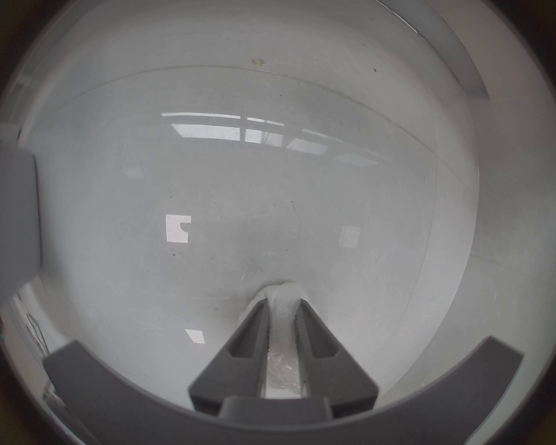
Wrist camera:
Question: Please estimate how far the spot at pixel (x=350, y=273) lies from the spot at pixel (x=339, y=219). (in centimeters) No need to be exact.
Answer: 6 centimeters

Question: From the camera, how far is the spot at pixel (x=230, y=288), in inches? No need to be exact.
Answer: 4 inches

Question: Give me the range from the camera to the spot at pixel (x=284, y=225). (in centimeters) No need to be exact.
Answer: 11 centimeters

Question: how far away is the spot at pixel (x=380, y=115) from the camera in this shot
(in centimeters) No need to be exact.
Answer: 12 centimeters

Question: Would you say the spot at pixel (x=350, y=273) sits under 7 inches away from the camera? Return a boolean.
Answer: true

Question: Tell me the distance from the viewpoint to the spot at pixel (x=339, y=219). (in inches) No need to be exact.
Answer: 5 inches

